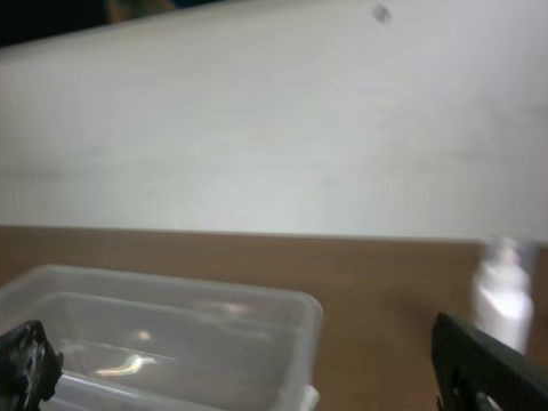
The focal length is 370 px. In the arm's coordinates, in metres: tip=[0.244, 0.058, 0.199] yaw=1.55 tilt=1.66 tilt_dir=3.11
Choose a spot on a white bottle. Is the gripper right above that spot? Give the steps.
White bottle: pixel (501, 283)
Going straight down, the gripper lands: below the image
Error right in the image ~ 0.192 m
Error up in the image ~ 0.160 m
Image right, in the arm's axes = (cos(yaw), sin(yaw)) = (cos(1.55), sin(1.55)) = (0.021, 1.000)
Image up, in the arm's axes = (-sin(yaw), cos(yaw)) = (-1.000, 0.021)
Move = error right * image right + error up * image up = 0.192 * (0.021, 1.000) + 0.160 * (-1.000, 0.021) = (-0.156, 0.195) m
Target = tip + move = (0.244, 0.058) + (-0.156, 0.195) = (0.088, 0.253) m
Length of the move = sqrt((-0.156)**2 + 0.195**2) = 0.250 m
Lined up (within 0.02 m)? 0.250 >= 0.02, so no
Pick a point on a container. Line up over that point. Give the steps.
Container: pixel (172, 343)
Going straight down, the gripper lands: below the image
Error right in the image ~ -0.079 m
Error up in the image ~ 0.228 m
Image right, in the arm's axes = (cos(yaw), sin(yaw)) = (cos(1.55), sin(1.55)) = (0.021, 1.000)
Image up, in the arm's axes = (-sin(yaw), cos(yaw)) = (-1.000, 0.021)
Move = error right * image right + error up * image up = -0.079 * (0.021, 1.000) + 0.228 * (-1.000, 0.021) = (-0.230, -0.074) m
Target = tip + move = (0.244, 0.058) + (-0.230, -0.074) = (0.014, -0.016) m
Length of the move = sqrt((-0.230)**2 + (-0.074)**2) = 0.242 m
Lined up before the move (within 0.02 m)? 0.242 >= 0.02, so no
